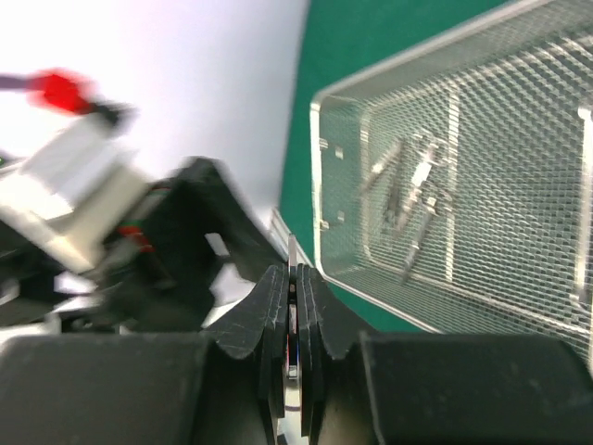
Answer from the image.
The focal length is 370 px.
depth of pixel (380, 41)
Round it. 47 cm from the camera.
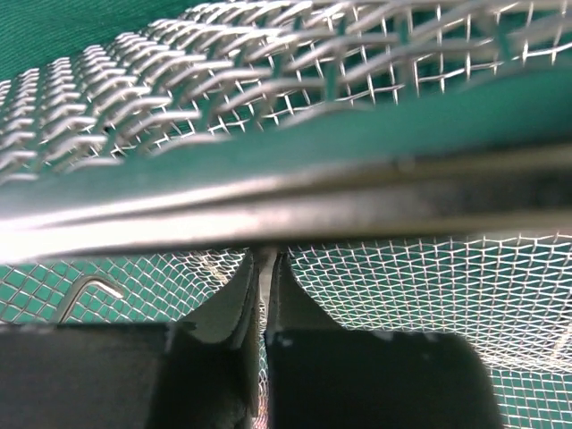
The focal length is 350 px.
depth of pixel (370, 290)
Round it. 16 cm from the camera.
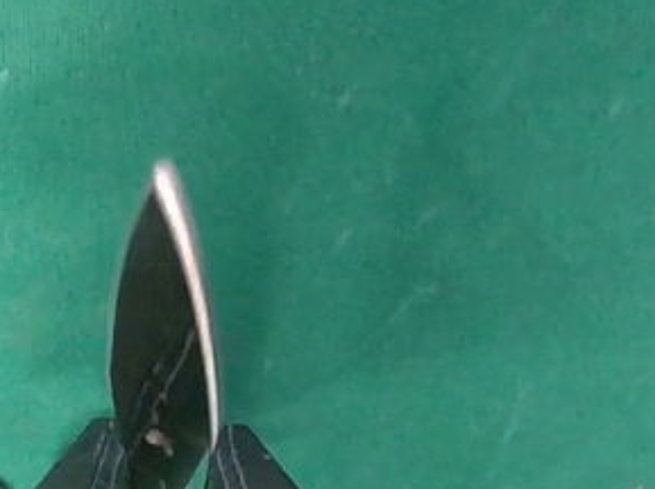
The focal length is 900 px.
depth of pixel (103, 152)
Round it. 13 cm from the camera.
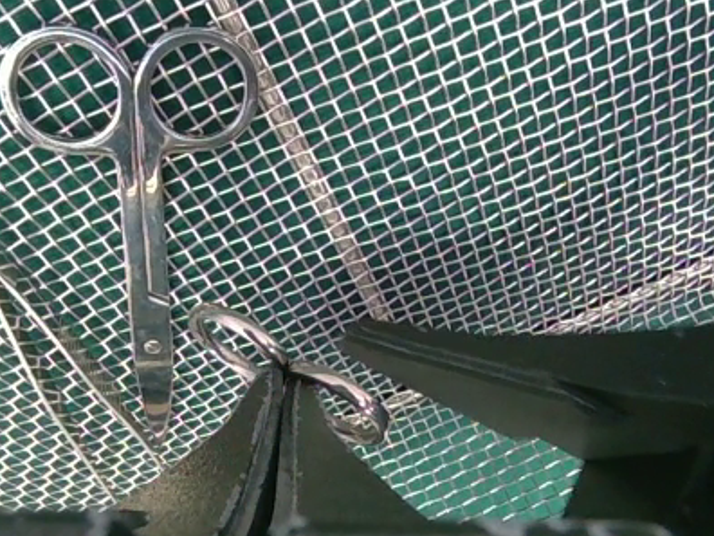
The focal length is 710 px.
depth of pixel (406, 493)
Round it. 25 cm from the camera.
